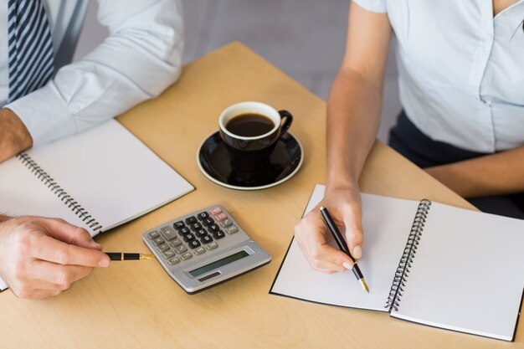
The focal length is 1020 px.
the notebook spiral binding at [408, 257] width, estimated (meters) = 0.014
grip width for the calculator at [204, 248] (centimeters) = 10.4
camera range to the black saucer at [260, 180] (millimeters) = 1356
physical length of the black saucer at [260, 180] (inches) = 5.5
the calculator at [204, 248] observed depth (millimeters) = 1255
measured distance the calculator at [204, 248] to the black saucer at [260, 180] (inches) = 5.8
